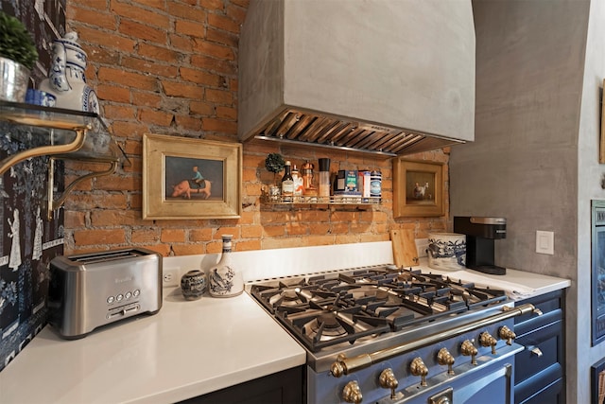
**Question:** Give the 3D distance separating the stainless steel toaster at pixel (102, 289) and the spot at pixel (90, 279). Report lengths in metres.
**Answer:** 0.05 meters

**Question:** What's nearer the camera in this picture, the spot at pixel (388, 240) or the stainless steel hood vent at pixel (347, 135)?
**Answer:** The stainless steel hood vent at pixel (347, 135)

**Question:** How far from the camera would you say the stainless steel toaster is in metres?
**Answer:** 0.97 meters

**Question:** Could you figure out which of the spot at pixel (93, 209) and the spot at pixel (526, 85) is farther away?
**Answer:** The spot at pixel (526, 85)

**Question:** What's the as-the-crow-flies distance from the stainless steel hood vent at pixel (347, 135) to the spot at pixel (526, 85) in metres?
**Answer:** 1.13 meters

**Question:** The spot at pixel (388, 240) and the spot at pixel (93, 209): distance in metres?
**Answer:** 1.49 meters

